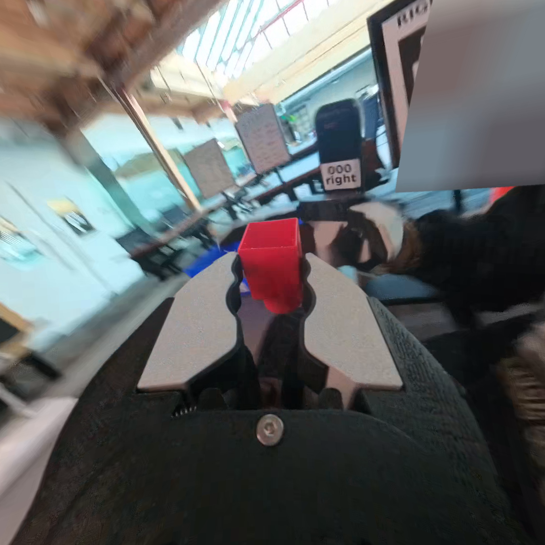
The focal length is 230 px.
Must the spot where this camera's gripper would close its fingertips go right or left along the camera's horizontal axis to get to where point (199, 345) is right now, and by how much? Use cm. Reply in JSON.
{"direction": "left", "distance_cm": 2.3}

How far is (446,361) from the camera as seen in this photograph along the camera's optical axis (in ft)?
0.86

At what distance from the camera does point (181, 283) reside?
863 mm

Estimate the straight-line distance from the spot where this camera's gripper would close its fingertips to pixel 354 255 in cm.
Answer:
10.5

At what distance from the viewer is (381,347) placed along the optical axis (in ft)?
0.24

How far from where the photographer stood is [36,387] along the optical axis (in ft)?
7.94

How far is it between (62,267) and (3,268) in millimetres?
718

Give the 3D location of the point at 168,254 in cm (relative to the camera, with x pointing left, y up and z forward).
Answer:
(145.1, 24.7, 318.1)

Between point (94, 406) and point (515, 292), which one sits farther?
point (515, 292)

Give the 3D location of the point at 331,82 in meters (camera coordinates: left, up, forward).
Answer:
(-1.265, 4.075, 4.910)

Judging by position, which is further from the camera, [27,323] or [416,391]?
[27,323]

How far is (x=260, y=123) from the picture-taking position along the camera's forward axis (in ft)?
4.42

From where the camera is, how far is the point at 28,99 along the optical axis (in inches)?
148.93

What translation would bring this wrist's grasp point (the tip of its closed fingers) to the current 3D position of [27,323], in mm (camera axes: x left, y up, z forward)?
(506, -115, 329)

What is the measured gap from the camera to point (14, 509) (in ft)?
1.02

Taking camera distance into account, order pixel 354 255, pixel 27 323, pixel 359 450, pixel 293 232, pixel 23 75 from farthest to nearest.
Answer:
1. pixel 23 75
2. pixel 27 323
3. pixel 354 255
4. pixel 293 232
5. pixel 359 450

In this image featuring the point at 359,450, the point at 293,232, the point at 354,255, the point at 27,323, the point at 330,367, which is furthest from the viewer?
the point at 27,323

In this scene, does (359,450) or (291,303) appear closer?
(359,450)

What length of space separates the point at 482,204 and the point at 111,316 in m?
4.26

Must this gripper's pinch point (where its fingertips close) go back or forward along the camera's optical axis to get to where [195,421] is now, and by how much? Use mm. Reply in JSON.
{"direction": "back", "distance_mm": 93}

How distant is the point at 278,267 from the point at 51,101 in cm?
638.9

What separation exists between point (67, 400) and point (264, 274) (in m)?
0.64

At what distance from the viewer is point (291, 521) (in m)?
0.04

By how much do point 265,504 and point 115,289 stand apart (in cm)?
585.1

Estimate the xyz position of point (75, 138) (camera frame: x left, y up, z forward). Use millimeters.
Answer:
(3966, 2683, 4593)

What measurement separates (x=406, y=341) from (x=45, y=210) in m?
5.90

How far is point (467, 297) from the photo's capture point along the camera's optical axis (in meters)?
0.33
